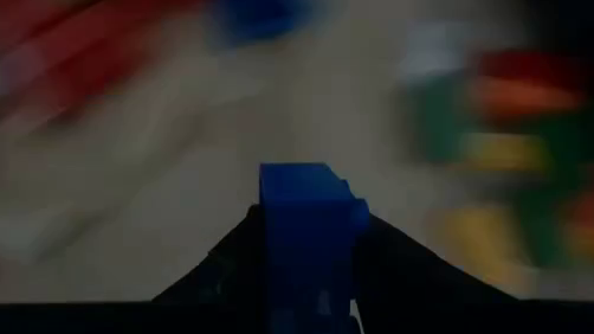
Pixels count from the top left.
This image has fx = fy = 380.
Looking through the camera, pixel (505, 227) is about 12.1 inches away.
Looking through the camera, pixel (321, 225) is about 3.4 inches away.
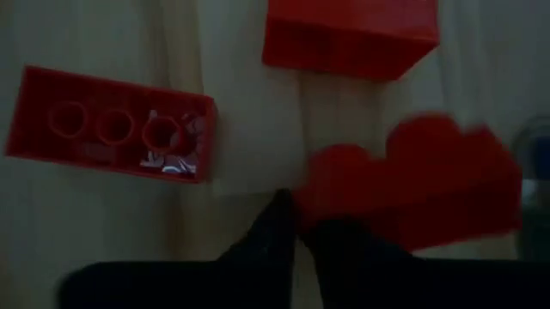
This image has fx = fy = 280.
Looking through the camera, pixel (155, 115) is about 4.1 inches away.
Looking through the camera, pixel (94, 230) is about 4.5 inches away.
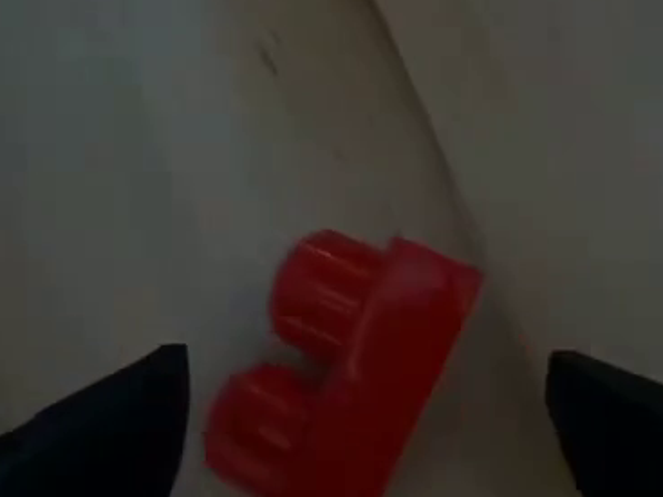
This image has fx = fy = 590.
Looking through the camera, pixel (466, 116) is about 5.6 inches away.
Looking through the camera, pixel (246, 56) is about 5.8 inches away.
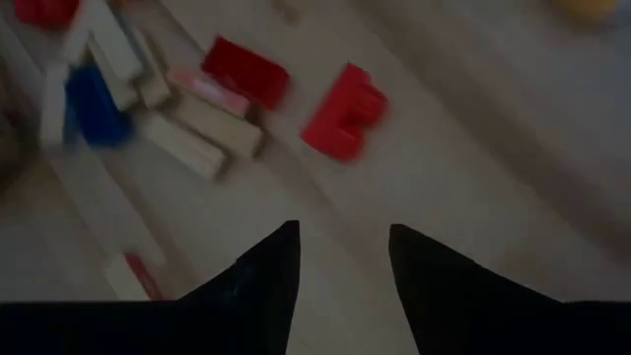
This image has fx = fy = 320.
Looking through the camera, pixel (410, 313) is about 3.4 inches away.
Looking through the camera, pixel (385, 283) is about 9.0 inches away.
